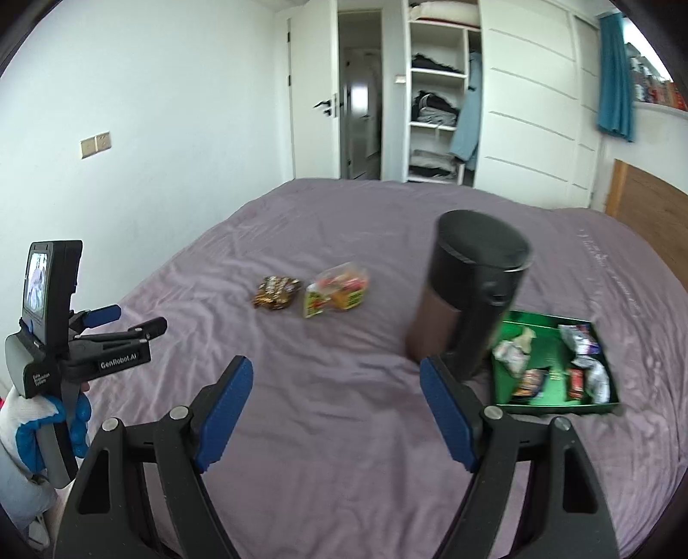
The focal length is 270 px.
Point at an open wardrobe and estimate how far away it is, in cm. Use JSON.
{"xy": [434, 94], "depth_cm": 128.2}
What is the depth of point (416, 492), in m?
0.223
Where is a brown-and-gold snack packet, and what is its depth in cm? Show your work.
Position in the image: (276, 293)
Opposite edges: (256, 290), (296, 295)
Apparent size = √((296 − 256)² + (295 − 290)²) = 40 px
Real size ≈ 7.8 cm
Depth = focal length × real size / apparent size = 270 × 7.8 / 40 = 52.6 cm
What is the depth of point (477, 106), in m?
1.089
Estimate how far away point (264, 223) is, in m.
0.819
